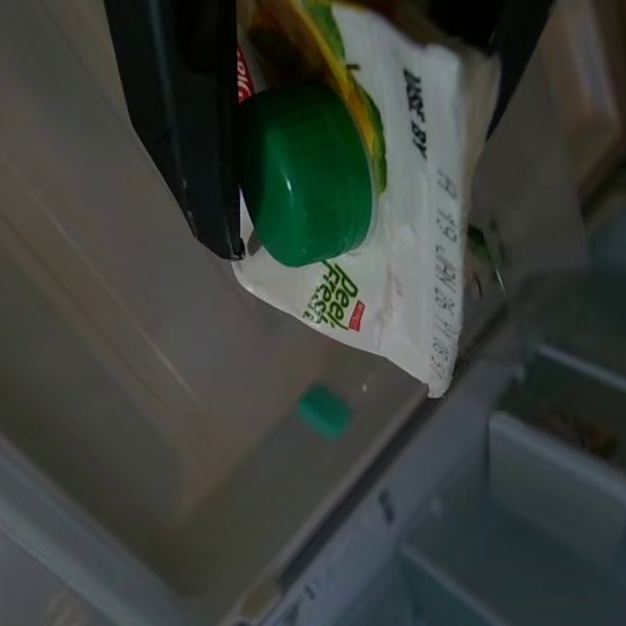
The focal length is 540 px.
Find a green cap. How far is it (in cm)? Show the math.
Pixel: (302, 159)
Opposite edges: (280, 88), (327, 258)
Apparent size = √((327 - 280)² + (258 - 88)²) = 176 px
Physical size ≈ 2.6 cm
Distance = focal length · physical size / apparent size = 540 · 2.6 / 176 = 8.0 cm
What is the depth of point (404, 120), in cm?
6.5
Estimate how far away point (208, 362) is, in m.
0.35
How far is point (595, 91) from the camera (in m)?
0.51
